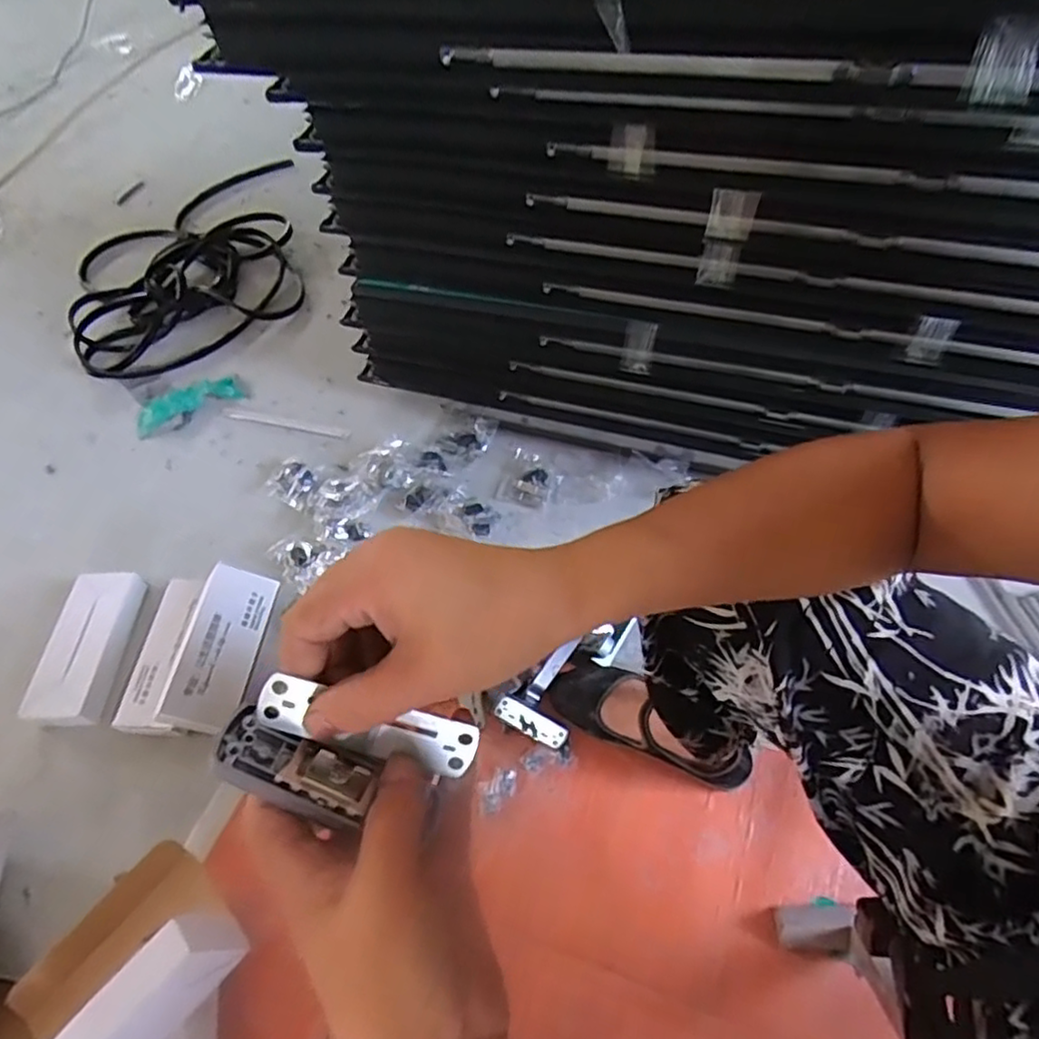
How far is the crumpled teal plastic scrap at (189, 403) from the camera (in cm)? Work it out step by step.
Endpoints: (137, 427), (241, 380)
Actual span ~ 22.3 cm
Span in the image = sqrt((241 - 137)**2 + (427 - 380)**2) = 114 px
Focal length ~ 650 px
Distance = focal length * actual span / span in the image = 650 * 22.3 / 114 = 127.1 cm
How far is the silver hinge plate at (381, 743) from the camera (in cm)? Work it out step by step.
Endpoints: (258, 697), (475, 756)
Actual span ~ 9.9 cm
Span in the image = sqrt((475 - 258)**2 + (756 - 697)**2) = 225 px
Distance = focal length * actual span / span in the image = 650 * 9.9 / 225 = 28.6 cm
